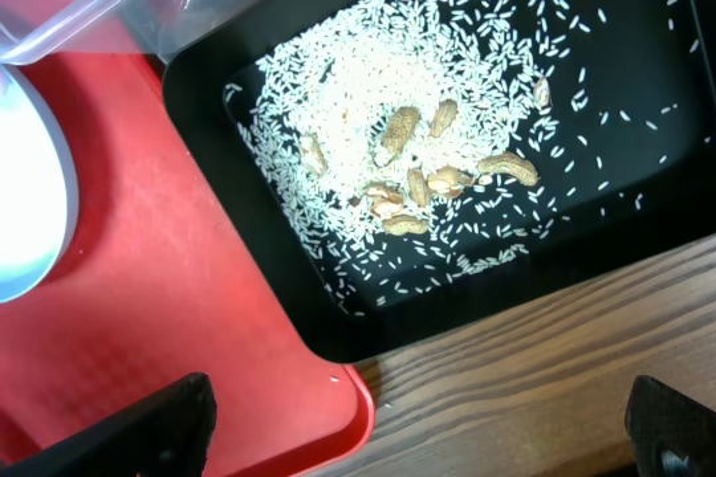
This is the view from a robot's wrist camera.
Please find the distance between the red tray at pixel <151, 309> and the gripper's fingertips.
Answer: 27.4 centimeters
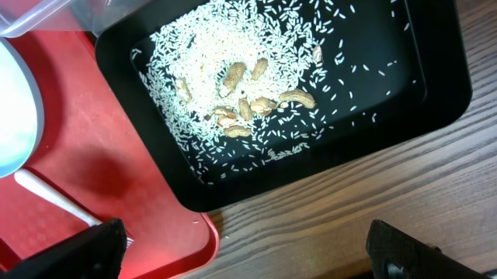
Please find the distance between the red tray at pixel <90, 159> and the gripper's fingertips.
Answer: 26.1 centimeters
